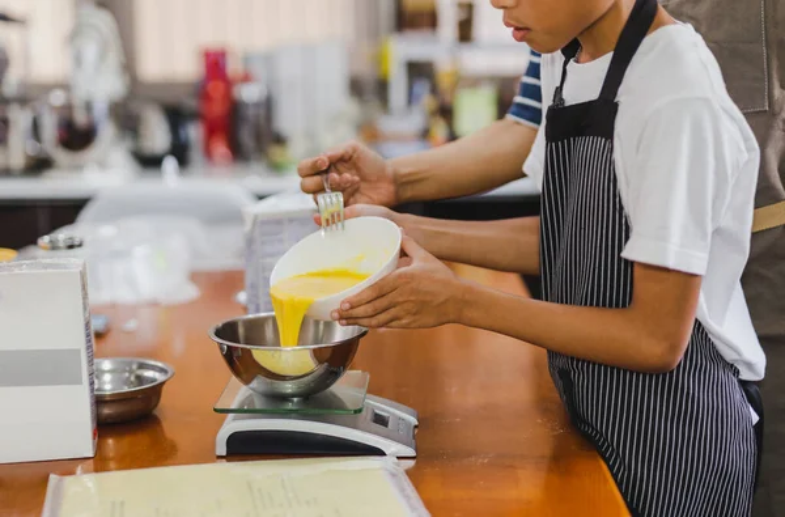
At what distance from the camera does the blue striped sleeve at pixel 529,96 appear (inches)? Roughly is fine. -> I'd say 75 in.
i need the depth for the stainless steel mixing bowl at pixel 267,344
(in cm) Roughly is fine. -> 160 cm, roughly.
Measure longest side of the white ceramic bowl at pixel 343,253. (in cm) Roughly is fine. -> Probably 15 cm.
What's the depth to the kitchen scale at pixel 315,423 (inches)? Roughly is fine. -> It's roughly 59 in from the lens.
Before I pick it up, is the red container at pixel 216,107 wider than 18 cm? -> no
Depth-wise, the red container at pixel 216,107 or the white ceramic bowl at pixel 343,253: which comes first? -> The white ceramic bowl is closest.
